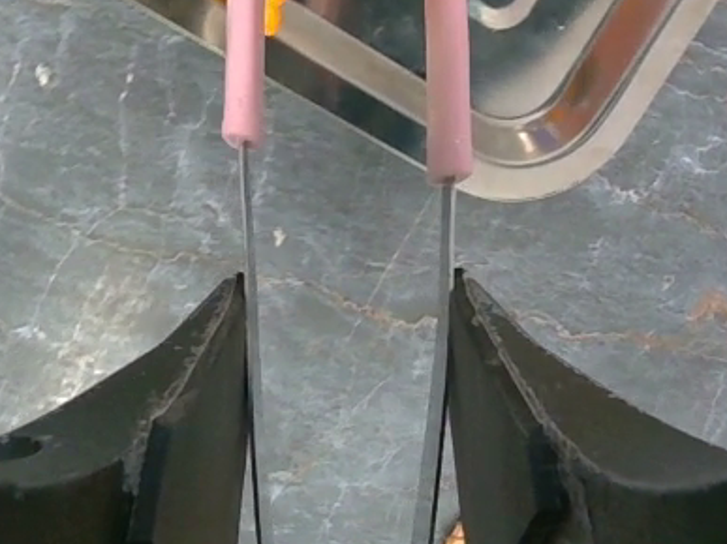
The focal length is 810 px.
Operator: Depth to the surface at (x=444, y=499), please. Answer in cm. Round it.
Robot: 27 centimeters
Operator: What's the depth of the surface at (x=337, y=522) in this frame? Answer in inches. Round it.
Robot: 10 inches
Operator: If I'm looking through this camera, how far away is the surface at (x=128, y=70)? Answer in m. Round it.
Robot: 0.20 meters
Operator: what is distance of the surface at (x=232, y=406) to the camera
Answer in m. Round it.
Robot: 0.11 meters
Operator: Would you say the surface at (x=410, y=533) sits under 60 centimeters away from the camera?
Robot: yes
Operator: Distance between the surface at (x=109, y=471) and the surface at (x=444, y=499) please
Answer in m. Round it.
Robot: 0.22 meters
